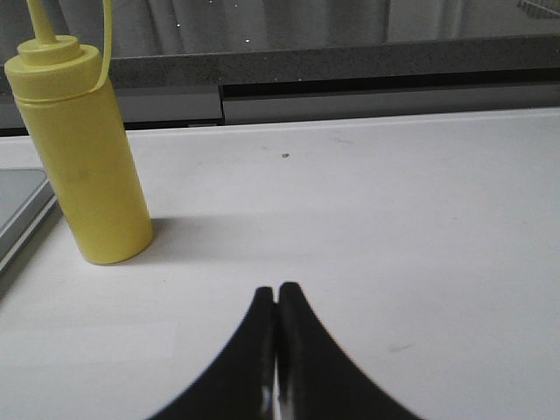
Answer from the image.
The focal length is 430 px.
Measured left/right from the fingertips, the bottle @ column 66, row 102 sits 13.8 centimeters to the left.
Along the gripper's pointing direction, the bottle @ column 66, row 102 lies ahead of the fingertips by 18.1 centimeters.
